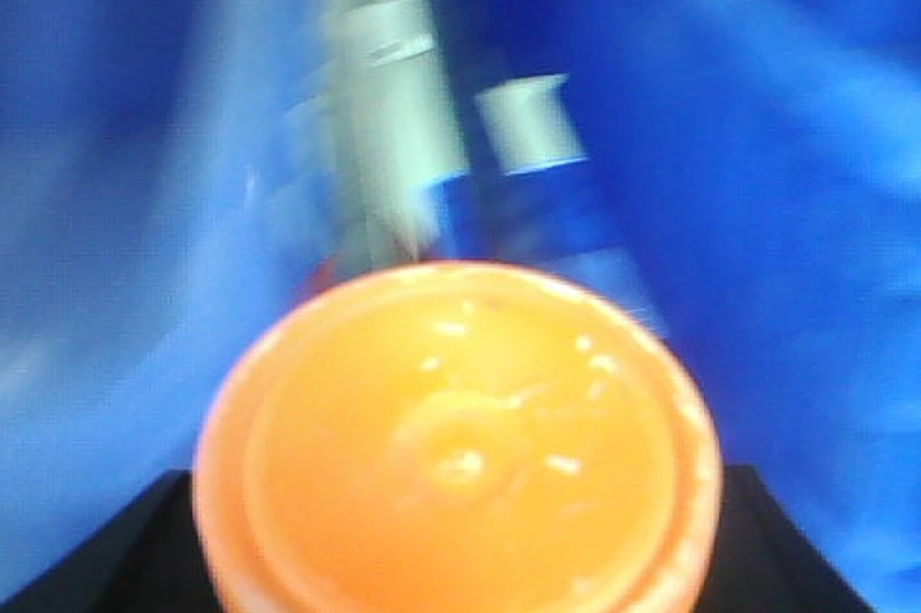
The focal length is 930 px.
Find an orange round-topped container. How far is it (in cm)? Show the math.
Position in the image: (455, 453)
Edges: (195, 509), (720, 509)
Span in pixels = 720 - 195 = 525 px
Real span ≈ 4.8 cm
Depth = focal length · real span / span in pixels = 930 · 4.8 / 525 = 8.5 cm
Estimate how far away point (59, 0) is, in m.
0.526
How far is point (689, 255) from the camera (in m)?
0.336
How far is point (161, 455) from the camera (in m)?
0.147
